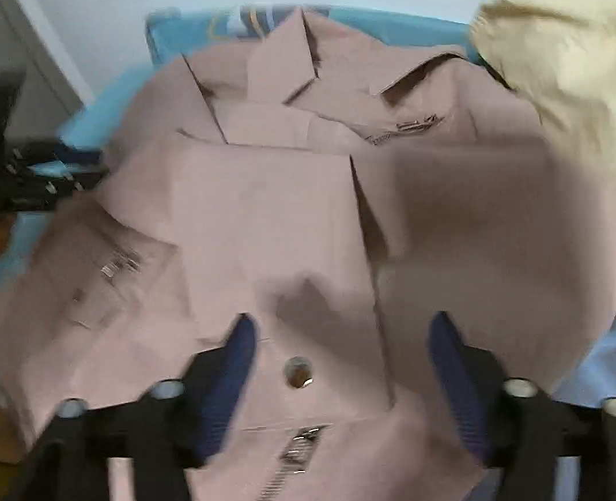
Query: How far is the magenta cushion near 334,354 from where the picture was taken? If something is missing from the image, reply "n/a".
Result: n/a
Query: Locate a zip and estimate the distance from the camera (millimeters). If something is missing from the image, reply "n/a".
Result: 300,447, 155mm
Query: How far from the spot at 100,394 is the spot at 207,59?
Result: ~330mm.
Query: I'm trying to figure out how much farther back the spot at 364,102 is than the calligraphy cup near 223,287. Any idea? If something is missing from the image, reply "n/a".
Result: n/a
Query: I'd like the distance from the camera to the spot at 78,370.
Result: ~220mm.
